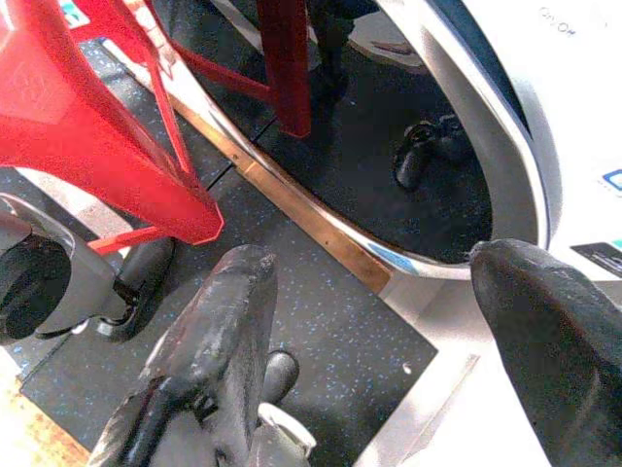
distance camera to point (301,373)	667 millimeters.
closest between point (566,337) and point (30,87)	Point (566,337).
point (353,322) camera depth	682 millimeters.
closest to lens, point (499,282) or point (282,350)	Point (499,282).
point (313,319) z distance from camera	679 millimeters.
